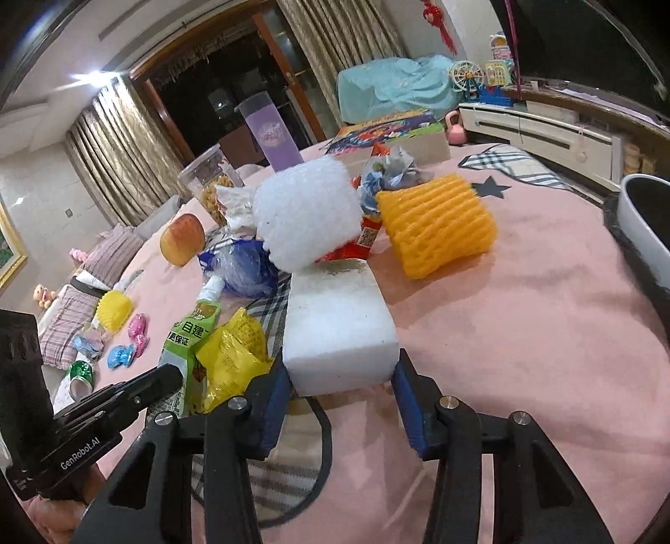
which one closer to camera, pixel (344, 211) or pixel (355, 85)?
Pixel (344, 211) and pixel (355, 85) differ in depth, and the closer of them is pixel (344, 211).
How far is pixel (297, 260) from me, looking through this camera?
In camera coordinates, pixel (297, 260) has a depth of 13.8 centimeters.
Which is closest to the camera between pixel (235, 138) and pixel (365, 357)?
Of pixel (235, 138) and pixel (365, 357), the camera is closer to pixel (365, 357).
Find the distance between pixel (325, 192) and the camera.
The distance between the lens and pixel (325, 192) is 12.7 centimeters.
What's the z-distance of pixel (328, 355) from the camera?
Pixel (328, 355) lies at roughly 9.8 centimeters from the camera.
